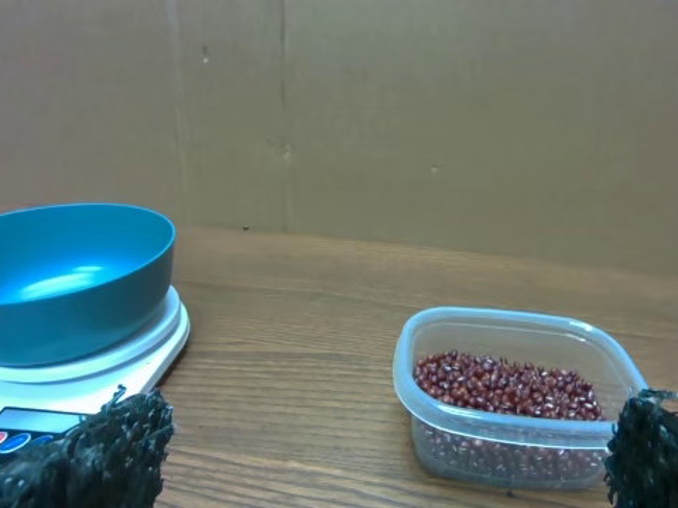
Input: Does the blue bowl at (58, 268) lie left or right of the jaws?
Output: Left.
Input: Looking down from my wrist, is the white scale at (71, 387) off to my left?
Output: Yes.
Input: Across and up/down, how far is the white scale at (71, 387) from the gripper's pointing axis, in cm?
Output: 22.5 centimeters to the left, 14.4 centimeters down.
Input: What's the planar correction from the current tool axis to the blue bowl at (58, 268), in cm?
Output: 29.7 centimeters to the left, 10.8 centimeters down.
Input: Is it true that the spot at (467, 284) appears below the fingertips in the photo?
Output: No.
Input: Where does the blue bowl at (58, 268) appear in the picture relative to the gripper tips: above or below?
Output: Above.
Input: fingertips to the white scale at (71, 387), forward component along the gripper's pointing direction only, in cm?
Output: 17.2 centimeters.
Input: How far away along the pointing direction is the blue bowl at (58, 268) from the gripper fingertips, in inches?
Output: 11.1 inches.
